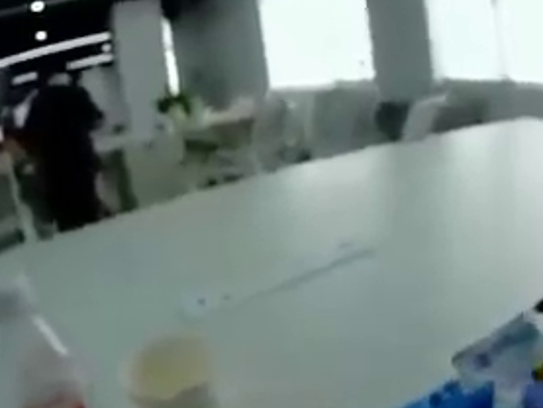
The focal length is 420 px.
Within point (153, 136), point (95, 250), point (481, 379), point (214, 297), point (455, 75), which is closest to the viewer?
point (481, 379)

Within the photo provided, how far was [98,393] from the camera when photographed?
0.363 meters

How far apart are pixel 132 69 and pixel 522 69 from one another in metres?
4.783

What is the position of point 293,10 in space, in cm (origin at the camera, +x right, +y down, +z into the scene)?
(20.3, -200.0, 397.4)

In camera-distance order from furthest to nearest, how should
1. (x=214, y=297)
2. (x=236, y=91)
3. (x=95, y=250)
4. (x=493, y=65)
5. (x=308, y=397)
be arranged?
(x=236, y=91) → (x=493, y=65) → (x=95, y=250) → (x=214, y=297) → (x=308, y=397)

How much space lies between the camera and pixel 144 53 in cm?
535.7

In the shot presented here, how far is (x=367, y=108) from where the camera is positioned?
2584 mm

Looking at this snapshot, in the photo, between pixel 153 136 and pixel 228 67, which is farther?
pixel 228 67

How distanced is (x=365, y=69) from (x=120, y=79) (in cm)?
347.4

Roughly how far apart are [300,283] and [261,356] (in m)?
0.151

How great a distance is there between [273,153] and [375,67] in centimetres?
123.1

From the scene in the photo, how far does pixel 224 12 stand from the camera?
5068 millimetres

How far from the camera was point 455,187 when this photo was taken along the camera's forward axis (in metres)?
0.839

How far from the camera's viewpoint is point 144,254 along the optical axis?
72.4 centimetres

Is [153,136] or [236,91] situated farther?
[236,91]

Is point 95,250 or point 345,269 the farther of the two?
point 95,250

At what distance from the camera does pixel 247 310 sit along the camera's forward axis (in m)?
0.487

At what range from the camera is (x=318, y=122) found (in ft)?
8.217

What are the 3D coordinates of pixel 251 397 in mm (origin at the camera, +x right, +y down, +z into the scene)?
(-19, 169, 339)

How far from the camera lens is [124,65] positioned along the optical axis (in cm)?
525.8

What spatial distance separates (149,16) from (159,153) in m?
3.297

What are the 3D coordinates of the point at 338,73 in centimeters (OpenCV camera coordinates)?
(60.1, -121.1, 368.5)

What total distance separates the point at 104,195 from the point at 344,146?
1.804 metres
